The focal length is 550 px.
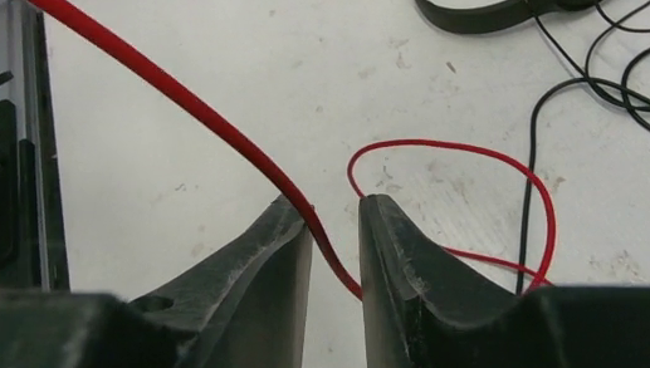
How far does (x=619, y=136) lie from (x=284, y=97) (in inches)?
10.13

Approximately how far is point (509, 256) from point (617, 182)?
0.083 metres

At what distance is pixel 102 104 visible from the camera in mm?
536

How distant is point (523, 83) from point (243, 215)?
0.757 ft

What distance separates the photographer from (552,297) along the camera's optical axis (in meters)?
0.035

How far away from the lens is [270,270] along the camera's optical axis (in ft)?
0.325

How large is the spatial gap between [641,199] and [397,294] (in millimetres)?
305

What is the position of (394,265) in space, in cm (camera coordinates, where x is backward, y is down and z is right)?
(-9.6, 1.4, 1.2)

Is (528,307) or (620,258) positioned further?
(620,258)

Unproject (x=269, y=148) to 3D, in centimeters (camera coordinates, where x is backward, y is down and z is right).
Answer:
(-44.1, -2.9, -4.4)

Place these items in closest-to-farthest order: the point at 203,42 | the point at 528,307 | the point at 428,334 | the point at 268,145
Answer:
1. the point at 528,307
2. the point at 428,334
3. the point at 268,145
4. the point at 203,42

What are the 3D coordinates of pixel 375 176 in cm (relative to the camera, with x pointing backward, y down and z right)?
(-39.7, -0.6, 3.7)

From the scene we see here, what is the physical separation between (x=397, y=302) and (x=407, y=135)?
12.94 inches

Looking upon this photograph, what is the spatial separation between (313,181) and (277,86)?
0.351 feet

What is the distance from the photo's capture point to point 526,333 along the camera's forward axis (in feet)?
0.125

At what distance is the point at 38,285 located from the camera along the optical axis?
17.83 inches

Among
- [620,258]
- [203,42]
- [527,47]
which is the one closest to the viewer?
[620,258]

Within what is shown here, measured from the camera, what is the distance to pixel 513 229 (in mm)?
345

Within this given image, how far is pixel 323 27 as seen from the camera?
0.488 meters

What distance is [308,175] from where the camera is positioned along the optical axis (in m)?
0.416

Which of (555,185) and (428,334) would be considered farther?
(555,185)

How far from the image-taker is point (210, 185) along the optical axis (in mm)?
443
